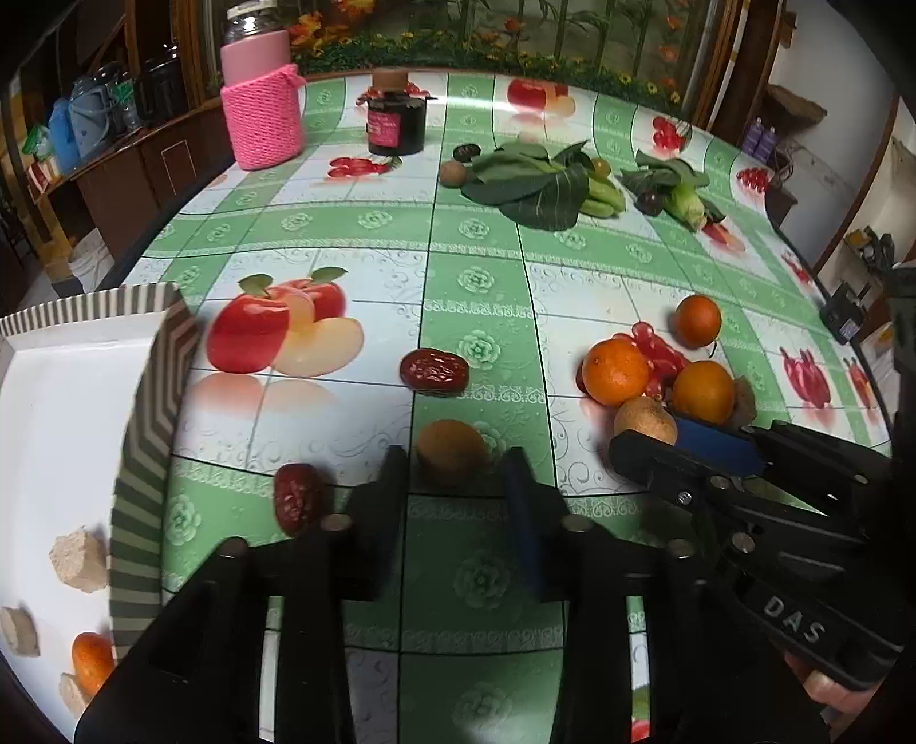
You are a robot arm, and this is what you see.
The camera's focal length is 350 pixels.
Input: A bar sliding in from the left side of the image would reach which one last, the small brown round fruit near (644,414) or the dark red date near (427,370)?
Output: the small brown round fruit
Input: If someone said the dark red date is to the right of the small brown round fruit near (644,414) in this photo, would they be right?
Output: no
